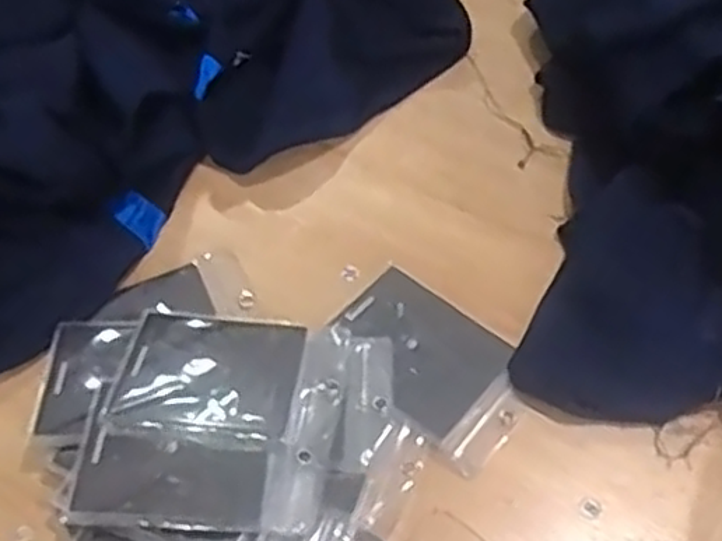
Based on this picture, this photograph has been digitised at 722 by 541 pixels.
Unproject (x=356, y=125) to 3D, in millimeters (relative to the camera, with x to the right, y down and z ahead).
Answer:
(-4, -106, 641)

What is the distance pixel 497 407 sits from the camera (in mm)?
514

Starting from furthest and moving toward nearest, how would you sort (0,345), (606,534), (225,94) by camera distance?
(225,94) → (0,345) → (606,534)

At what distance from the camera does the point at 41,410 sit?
19.58 inches

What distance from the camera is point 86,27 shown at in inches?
22.02

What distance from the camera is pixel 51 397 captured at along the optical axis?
504 mm

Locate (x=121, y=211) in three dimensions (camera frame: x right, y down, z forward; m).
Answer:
(-0.157, -0.039, 0.577)

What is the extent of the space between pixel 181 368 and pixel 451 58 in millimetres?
310

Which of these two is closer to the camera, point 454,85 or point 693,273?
point 693,273

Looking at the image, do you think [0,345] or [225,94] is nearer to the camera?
[0,345]

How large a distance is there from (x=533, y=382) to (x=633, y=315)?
2.78 inches

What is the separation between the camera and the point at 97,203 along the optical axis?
56.5cm

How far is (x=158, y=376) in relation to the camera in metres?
0.510

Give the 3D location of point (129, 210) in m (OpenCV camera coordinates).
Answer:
(-0.153, -0.040, 0.581)

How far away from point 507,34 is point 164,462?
0.409 m

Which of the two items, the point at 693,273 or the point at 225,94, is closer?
the point at 693,273

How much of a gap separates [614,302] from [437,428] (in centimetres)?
13.1

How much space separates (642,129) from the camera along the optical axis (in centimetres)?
55.6

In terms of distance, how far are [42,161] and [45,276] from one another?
7.2 centimetres

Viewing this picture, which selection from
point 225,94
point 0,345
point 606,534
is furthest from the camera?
point 225,94

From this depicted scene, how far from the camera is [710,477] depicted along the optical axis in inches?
19.43

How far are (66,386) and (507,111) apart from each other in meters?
0.353

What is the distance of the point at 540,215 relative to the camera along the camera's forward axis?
0.590m
